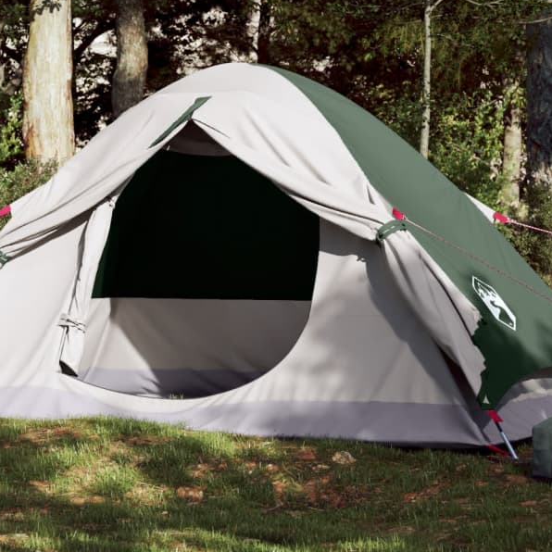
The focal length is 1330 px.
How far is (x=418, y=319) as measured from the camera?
7477mm

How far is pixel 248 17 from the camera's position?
27321 millimetres

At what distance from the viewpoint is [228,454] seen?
7003 mm

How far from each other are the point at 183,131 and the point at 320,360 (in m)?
2.11

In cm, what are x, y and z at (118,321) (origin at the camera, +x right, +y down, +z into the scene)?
(-116, 34, 973)

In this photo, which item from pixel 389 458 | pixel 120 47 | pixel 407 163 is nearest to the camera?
pixel 389 458

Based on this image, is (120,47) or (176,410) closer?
(176,410)

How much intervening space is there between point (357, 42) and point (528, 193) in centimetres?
1050

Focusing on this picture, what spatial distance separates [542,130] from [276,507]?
1111 centimetres

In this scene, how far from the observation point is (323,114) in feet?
26.9

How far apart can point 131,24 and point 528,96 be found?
5.32 meters

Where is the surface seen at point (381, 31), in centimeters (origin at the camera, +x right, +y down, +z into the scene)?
(126, -293, 1597)

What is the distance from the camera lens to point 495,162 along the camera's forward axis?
29507 millimetres

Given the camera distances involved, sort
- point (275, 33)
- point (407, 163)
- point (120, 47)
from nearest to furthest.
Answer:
point (407, 163), point (120, 47), point (275, 33)

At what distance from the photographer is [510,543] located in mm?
5245

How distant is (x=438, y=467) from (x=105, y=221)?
2673 millimetres

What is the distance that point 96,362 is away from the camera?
9637mm

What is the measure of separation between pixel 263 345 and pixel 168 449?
2.94 m

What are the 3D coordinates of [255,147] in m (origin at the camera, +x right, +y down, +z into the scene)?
(-0.13, -0.77, 7.95)

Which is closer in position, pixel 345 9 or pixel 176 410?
pixel 176 410

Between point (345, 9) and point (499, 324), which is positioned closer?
point (499, 324)

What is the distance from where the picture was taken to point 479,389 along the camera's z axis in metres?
7.09

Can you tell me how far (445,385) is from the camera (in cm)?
734
